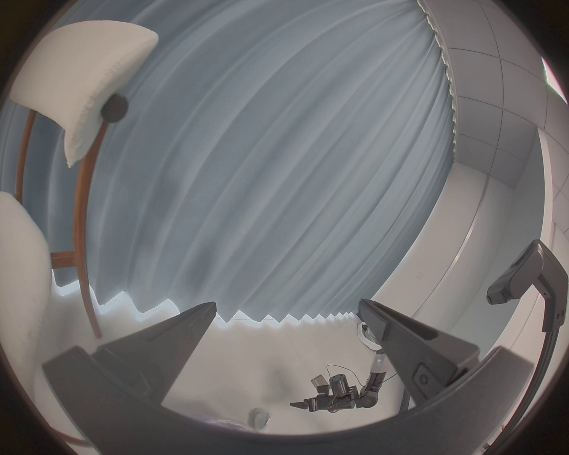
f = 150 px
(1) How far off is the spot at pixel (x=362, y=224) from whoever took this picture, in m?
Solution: 0.777 m
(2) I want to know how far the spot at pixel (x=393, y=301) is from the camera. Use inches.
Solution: 60.4 in
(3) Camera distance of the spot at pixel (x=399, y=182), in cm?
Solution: 75.9 cm
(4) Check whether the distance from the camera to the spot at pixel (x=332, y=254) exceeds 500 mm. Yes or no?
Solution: yes
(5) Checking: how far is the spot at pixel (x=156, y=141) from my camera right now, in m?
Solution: 0.249 m
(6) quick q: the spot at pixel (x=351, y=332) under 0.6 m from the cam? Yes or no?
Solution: no
